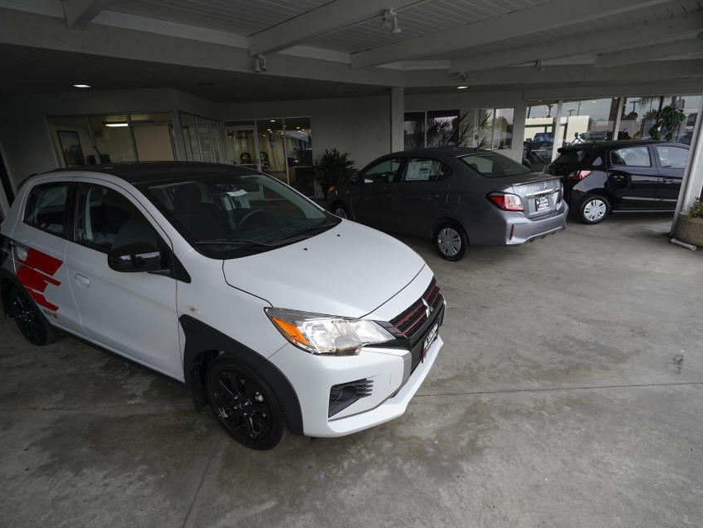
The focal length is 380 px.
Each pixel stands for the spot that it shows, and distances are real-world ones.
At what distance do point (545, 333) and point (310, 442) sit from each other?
2.44m

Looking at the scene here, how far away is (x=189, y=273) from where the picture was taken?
217cm

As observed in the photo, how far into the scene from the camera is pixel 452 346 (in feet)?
11.2

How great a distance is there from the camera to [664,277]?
4823 millimetres

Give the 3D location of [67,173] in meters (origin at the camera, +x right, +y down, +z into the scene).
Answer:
(-2.14, -0.68, 2.97)

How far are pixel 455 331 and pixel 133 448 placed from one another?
8.89ft

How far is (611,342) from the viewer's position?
3.39 meters

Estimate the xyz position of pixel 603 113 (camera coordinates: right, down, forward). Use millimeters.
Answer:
(8692, -5179, 12908)

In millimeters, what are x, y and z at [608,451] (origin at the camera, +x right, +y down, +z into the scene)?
(1537, 1119, 2238)

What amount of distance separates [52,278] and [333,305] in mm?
2373

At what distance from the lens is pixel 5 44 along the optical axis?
5.09 meters

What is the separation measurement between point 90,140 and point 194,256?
10448 millimetres

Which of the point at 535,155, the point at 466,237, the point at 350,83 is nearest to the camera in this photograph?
the point at 466,237

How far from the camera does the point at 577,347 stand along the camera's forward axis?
3331 mm

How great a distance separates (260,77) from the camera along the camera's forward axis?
7.99 m

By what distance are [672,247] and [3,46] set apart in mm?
10103

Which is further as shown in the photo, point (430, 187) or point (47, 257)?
point (430, 187)

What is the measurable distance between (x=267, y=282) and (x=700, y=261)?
20.9ft

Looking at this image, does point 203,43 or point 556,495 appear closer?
point 556,495

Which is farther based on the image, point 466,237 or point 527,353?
point 466,237

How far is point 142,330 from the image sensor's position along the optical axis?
8.12 ft

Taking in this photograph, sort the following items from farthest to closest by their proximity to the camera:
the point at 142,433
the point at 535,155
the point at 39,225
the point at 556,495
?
the point at 535,155 → the point at 39,225 → the point at 142,433 → the point at 556,495

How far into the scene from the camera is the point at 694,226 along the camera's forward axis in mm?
5819
